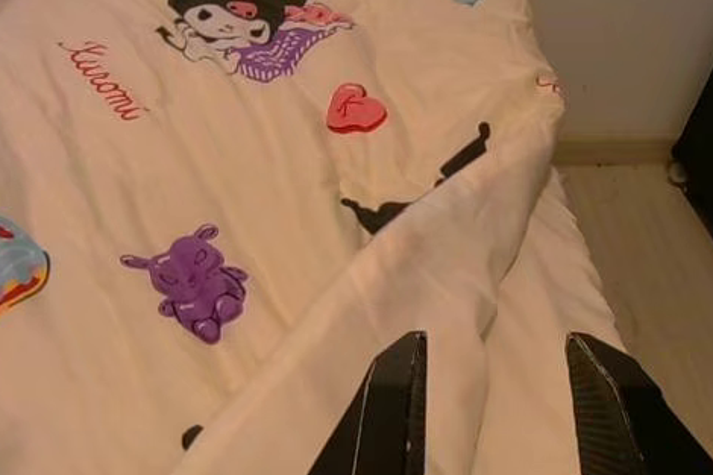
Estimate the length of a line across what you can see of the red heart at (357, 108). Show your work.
Real size ≈ 5.9 cm
Edges: (329, 108), (384, 108)
Size in pixels = 384 - 329 = 55 px
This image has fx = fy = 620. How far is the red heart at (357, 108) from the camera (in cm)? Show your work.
Distance = focal length × real size / size in pixels = 620 × 5.9 / 55 = 66.5 cm
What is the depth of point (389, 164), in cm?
62.9
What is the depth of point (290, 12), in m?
0.79
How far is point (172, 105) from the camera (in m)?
0.65
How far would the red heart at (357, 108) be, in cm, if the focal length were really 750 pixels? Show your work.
Distance = focal length × real size / size in pixels = 750 × 5.9 / 55 = 80.5 cm
